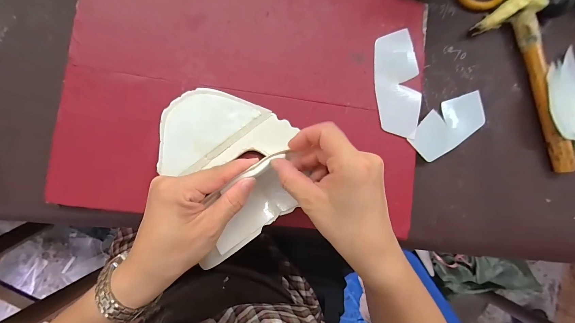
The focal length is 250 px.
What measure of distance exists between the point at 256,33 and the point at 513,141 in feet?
1.24

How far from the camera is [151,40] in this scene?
275 mm

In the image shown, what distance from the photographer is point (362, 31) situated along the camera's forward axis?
31.1 centimetres

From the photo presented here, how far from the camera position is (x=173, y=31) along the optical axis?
27.8 cm

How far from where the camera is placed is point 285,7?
0.30 m

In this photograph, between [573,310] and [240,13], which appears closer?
[240,13]

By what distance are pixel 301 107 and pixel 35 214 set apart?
0.33 meters

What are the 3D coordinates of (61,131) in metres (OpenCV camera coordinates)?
(-0.234, -0.031, 0.260)

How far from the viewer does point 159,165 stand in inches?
10.48

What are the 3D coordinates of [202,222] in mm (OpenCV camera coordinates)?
(-67, 48, 199)

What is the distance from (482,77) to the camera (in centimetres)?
35.1

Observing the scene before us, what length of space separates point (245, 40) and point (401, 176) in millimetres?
249

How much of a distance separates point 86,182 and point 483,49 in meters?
0.53

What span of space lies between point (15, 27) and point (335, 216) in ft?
1.28

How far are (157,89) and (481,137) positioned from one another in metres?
0.42

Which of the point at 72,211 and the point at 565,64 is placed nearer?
the point at 72,211

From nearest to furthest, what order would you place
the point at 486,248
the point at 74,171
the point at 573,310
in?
the point at 74,171 < the point at 486,248 < the point at 573,310

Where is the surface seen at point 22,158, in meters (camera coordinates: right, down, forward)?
(-0.302, -0.004, 0.287)

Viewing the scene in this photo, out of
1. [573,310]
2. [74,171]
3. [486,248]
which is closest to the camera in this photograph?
[74,171]

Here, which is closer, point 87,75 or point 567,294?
point 87,75

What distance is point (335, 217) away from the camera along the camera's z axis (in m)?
0.19

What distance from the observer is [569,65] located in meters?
0.36

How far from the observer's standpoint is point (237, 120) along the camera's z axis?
11.13 inches
